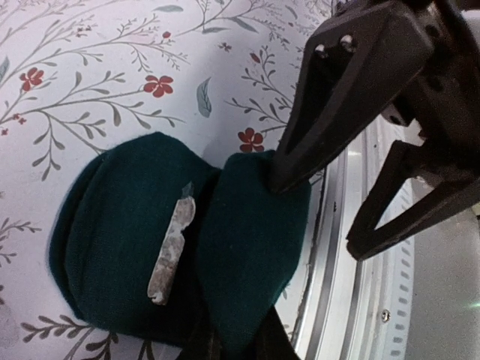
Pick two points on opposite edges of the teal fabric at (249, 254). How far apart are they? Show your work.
Real size ≈ 3.7 cm
Edges: (199, 235), (294, 271)
Apparent size = √((294 - 199)² + (271 - 235)²) = 102 px
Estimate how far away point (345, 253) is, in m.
0.152
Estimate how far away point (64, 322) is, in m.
0.073
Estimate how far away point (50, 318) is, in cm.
7.0
